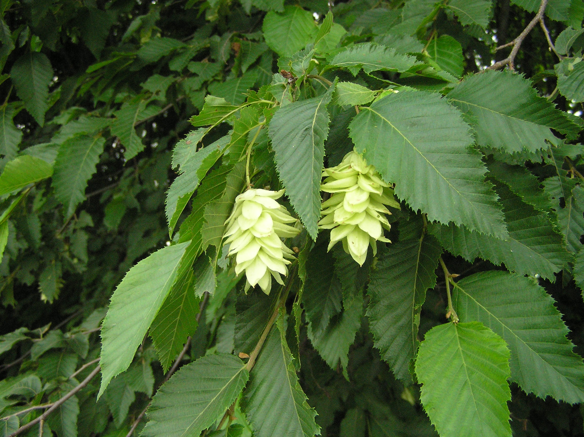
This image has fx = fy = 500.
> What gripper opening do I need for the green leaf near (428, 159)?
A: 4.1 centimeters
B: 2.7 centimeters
A
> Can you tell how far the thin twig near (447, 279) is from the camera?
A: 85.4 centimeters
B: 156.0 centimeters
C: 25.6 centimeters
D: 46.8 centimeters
C
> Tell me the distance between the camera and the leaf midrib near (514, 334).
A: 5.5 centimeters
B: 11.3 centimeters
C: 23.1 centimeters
C
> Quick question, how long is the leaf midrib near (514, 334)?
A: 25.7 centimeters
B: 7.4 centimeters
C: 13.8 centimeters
B
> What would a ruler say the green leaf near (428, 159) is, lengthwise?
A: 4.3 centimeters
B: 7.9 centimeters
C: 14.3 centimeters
B
